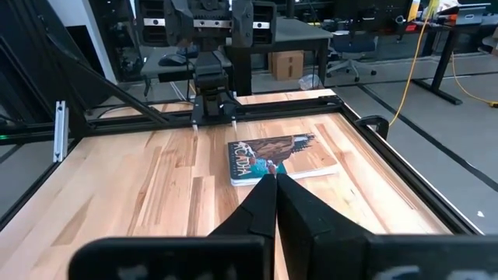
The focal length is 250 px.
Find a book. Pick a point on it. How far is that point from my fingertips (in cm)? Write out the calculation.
Where the fingertips would meet: at (278, 182), depth ≈ 10.9 cm
Book: at (291, 155), depth ≈ 55.3 cm
Ahead = object depth - fingertip depth = 55.3 - 10.9 = 44.4 cm
Right of the fingertips ≈ 7.1 cm
Down from the fingertips ≈ 1.5 cm
Distance = sqrt(ahead^2 + right^2 + down^2) = sqrt(44.4^2 + 7.1^2 + 1.5^2) = 45.0 cm
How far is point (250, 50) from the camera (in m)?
1.016
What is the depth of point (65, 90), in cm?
60.4
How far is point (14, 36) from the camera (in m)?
2.114
